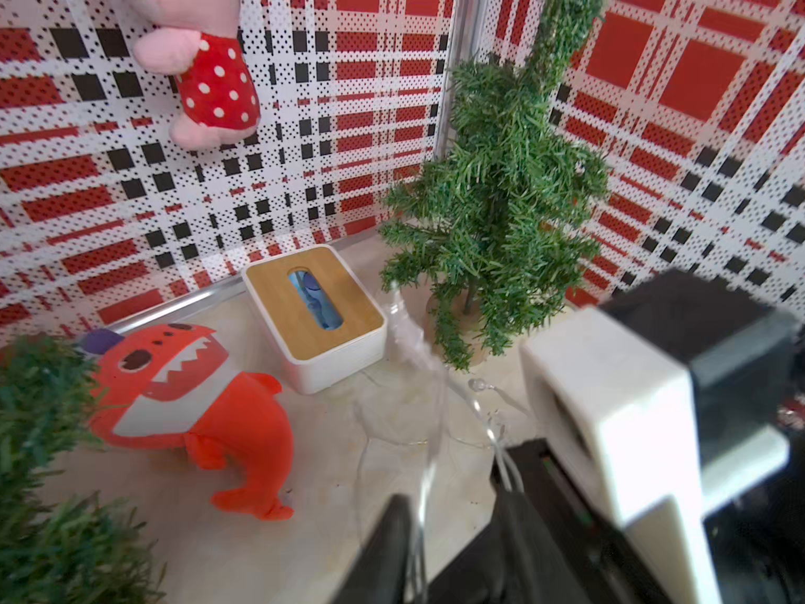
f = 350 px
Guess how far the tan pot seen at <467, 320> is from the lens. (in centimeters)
44.4
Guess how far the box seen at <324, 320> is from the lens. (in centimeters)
43.4
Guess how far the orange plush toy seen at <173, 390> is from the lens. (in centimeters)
31.4
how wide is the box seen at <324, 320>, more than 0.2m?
no
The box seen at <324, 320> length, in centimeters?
18.3
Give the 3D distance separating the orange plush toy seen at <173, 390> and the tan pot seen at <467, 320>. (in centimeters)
30.1
